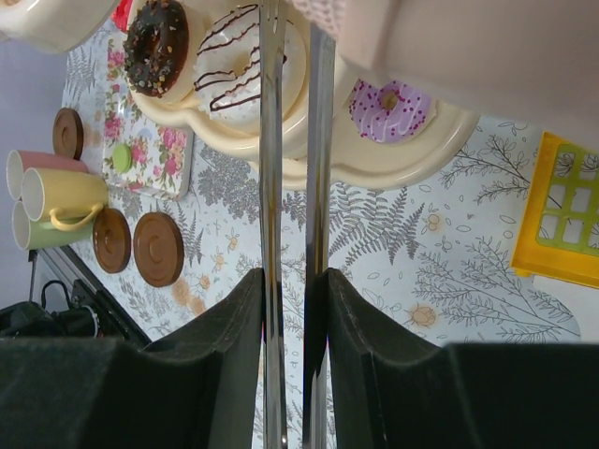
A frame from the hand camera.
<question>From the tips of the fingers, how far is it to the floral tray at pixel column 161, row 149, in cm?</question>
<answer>43.7 cm</answer>
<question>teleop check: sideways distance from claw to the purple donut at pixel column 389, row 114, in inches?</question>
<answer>Right: 2.8 in</answer>
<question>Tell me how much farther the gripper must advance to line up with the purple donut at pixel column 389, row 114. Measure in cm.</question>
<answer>17.1 cm</answer>
